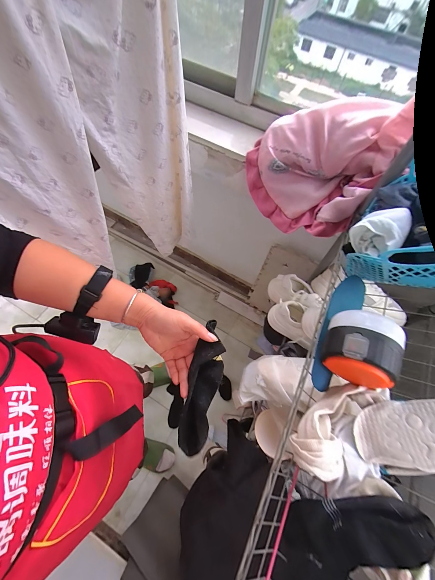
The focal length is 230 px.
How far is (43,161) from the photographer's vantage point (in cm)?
36.4

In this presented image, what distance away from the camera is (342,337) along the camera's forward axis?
359 mm

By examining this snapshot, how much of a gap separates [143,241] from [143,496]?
1.376 metres

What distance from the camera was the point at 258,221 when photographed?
1063 mm

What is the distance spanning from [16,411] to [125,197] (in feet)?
1.508

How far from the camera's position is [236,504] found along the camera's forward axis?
532mm

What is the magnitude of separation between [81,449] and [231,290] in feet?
3.864

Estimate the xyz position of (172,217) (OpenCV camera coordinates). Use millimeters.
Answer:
(-133, -212, 678)

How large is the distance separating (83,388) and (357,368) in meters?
0.423

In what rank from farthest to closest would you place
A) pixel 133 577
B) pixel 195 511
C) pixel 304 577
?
pixel 133 577 → pixel 195 511 → pixel 304 577

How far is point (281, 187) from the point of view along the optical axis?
573 millimetres

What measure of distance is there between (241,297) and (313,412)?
104.5 cm

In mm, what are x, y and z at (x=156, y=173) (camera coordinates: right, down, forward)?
(-141, -267, 529)

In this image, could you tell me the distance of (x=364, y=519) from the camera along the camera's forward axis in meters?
0.287

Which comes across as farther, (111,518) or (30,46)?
(111,518)

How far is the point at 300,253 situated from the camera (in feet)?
2.953

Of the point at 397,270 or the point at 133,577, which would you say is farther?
the point at 133,577

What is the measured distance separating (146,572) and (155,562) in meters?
0.036

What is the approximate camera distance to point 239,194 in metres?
0.727

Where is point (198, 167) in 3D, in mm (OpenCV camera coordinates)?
(-56, -372, 703)

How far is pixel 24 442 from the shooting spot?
0.780 ft

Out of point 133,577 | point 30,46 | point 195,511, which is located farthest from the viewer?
point 133,577

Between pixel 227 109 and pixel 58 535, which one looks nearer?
pixel 58 535
